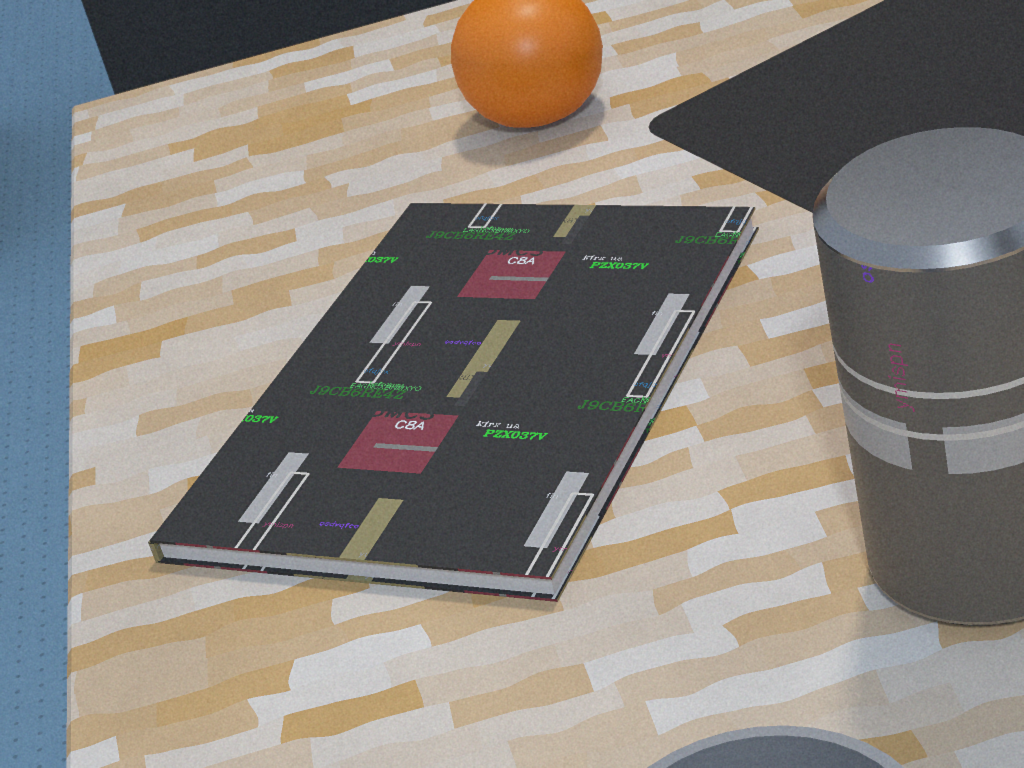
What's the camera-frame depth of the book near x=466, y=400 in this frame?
approximately 71.4 cm
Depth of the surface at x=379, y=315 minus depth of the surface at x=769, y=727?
approximately 31.0 cm
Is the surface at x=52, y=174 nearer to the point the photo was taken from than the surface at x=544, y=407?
no
